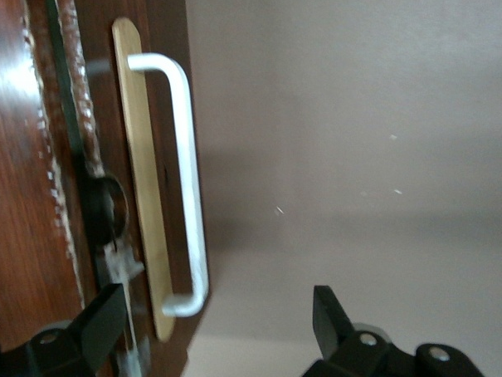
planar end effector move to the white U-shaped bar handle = 3.0 cm to the left, then 2.6 cm down
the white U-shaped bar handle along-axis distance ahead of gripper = 4.9 cm
